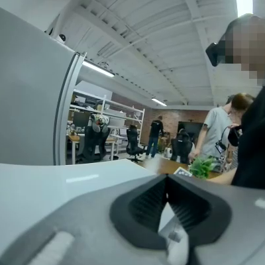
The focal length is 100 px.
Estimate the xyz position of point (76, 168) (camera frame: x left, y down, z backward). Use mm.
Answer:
(168, 105, -289)

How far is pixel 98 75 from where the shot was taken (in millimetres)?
3105

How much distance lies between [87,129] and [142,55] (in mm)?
1986

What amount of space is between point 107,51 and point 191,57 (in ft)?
6.593

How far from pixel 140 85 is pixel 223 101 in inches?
146.34

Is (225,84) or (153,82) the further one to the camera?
(153,82)

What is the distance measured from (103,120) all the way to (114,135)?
1.305 meters

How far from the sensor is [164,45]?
151.2 centimetres

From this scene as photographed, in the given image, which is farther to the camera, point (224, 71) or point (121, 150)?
point (121, 150)

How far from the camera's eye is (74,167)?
29.4cm

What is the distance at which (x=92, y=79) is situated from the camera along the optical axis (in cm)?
306.6

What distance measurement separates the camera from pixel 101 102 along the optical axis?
330.5 centimetres

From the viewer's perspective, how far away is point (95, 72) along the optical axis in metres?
2.990

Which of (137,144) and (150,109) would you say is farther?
(150,109)

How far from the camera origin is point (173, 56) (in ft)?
5.774

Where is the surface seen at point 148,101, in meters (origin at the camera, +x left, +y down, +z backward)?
(-0.732, -1.570, -4.793)

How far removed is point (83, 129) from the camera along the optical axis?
2.402 metres
